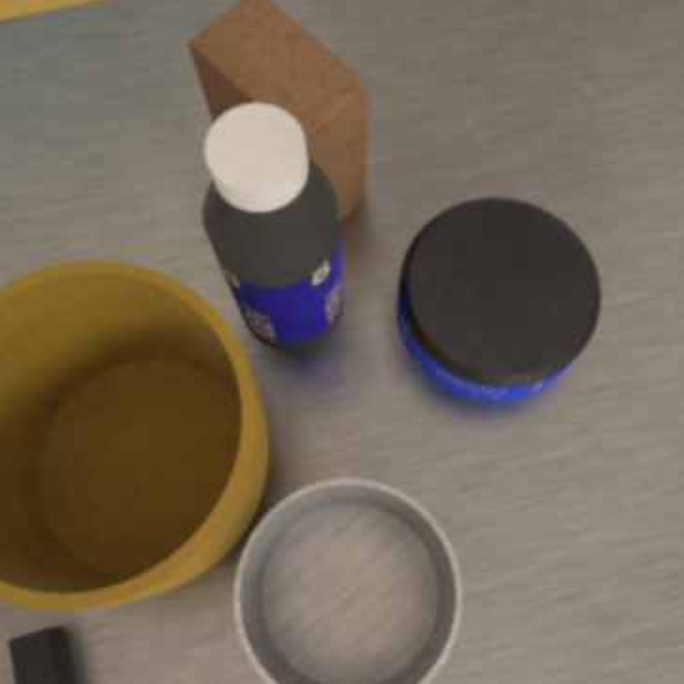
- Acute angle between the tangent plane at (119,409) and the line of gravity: 90 deg
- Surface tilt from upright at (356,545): 90 deg
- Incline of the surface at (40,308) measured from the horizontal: 89 deg
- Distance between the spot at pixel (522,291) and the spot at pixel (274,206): 13.1 centimeters
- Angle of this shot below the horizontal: 73 deg
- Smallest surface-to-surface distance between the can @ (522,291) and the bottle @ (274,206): 2.4 centimeters
